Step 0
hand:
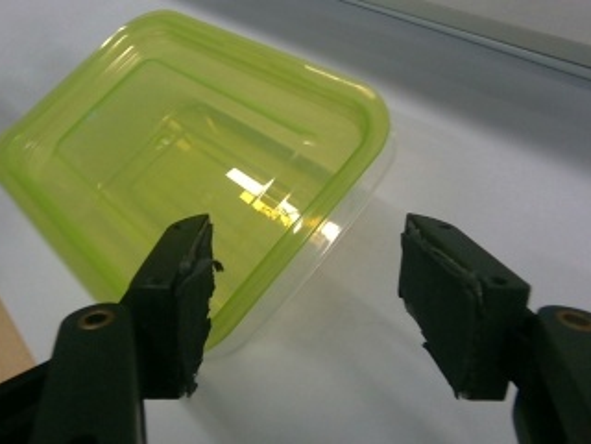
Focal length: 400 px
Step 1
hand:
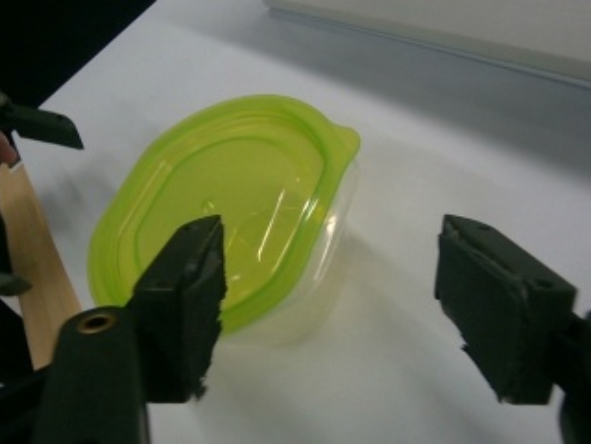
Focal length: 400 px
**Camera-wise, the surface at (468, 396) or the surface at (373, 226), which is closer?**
The surface at (468, 396).

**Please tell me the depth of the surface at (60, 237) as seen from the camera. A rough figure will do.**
29 cm.

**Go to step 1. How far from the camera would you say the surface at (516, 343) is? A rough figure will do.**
7 cm.

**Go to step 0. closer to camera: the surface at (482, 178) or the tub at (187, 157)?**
The surface at (482, 178).

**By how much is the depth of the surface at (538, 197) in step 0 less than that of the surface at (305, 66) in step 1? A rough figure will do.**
11 cm.

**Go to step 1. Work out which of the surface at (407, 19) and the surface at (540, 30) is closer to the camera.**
The surface at (540, 30).

